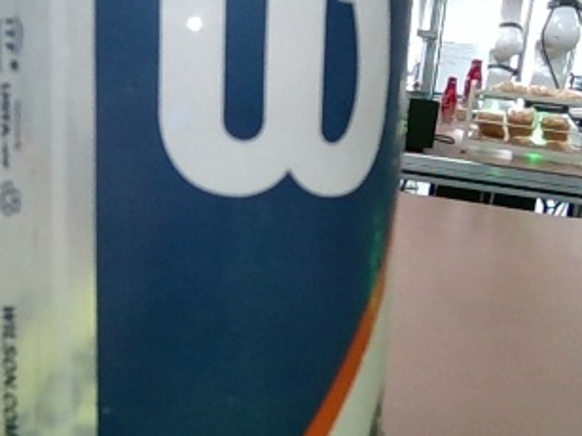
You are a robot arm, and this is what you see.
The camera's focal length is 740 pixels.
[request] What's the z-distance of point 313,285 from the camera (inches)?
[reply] 3 inches.
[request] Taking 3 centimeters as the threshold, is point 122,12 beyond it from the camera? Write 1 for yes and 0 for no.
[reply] 1
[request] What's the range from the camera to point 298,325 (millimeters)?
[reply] 88 millimeters.
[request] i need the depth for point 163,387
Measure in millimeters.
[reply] 84 millimeters.
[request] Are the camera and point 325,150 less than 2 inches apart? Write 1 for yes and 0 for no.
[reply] 0
